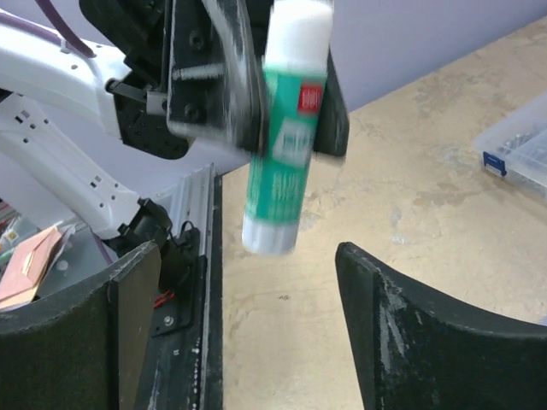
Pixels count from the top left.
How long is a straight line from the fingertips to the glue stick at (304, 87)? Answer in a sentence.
The gap from the gripper tips to the glue stick at (304, 87) is around 7.7 cm.

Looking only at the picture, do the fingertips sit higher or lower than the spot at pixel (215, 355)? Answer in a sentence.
In the picture, the fingertips appear higher than the spot at pixel (215, 355).

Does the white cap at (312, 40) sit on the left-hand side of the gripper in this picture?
Nope

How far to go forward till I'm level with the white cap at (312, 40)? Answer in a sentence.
Moving straight along its axis, the tool tip reaches the level of the white cap at (312, 40) after 2.1 cm.

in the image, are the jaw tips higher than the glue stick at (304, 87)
Nope.

